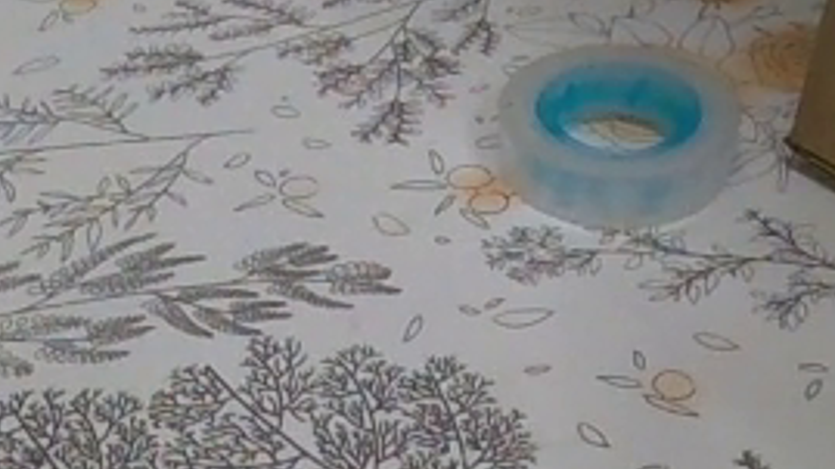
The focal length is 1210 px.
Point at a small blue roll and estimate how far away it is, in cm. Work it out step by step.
Pixel: (625, 135)
Opposite edges: (507, 138), (737, 138)
Size in pixels = 737 − 507 = 230 px
Real size ≈ 4.7 cm
Depth = focal length × real size / size in pixels = 1210 × 4.7 / 230 = 24.7 cm
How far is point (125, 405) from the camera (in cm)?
22.4
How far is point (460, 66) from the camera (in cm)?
29.5
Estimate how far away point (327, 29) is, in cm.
31.0
